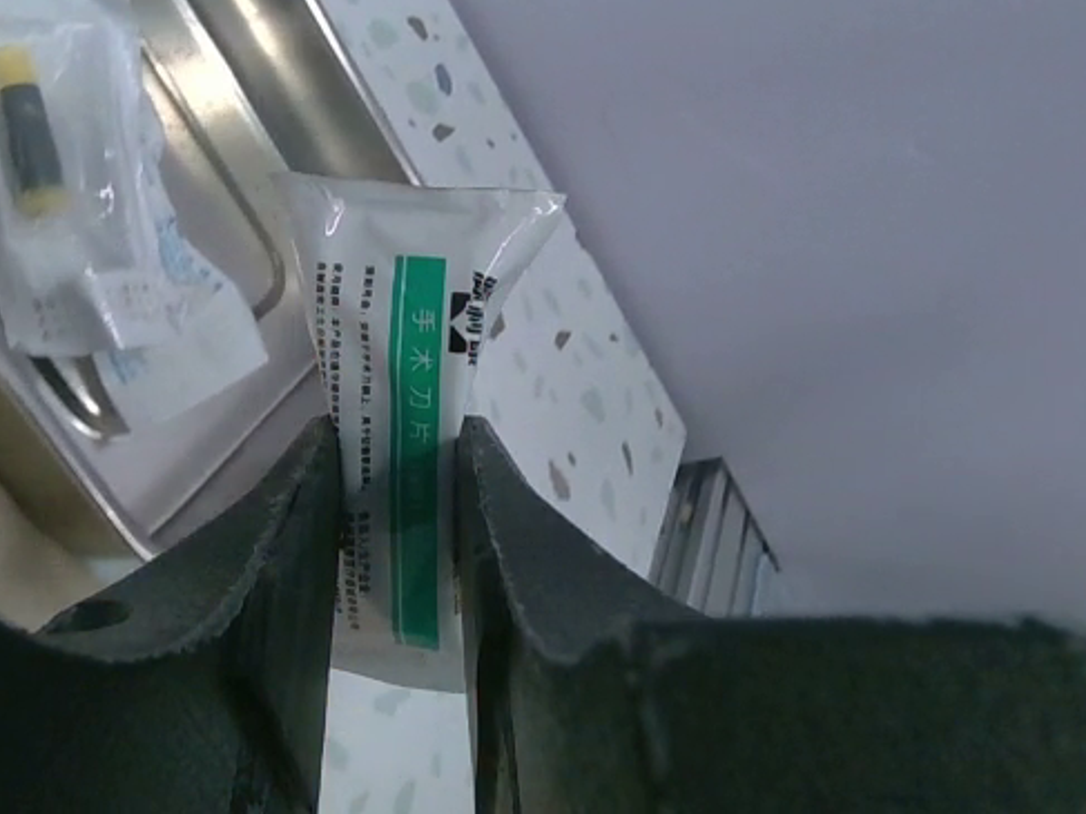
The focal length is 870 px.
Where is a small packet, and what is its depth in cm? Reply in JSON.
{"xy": [409, 268], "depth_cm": 12.9}
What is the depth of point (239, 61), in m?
0.30
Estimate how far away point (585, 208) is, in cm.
47.8
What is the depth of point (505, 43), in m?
0.44
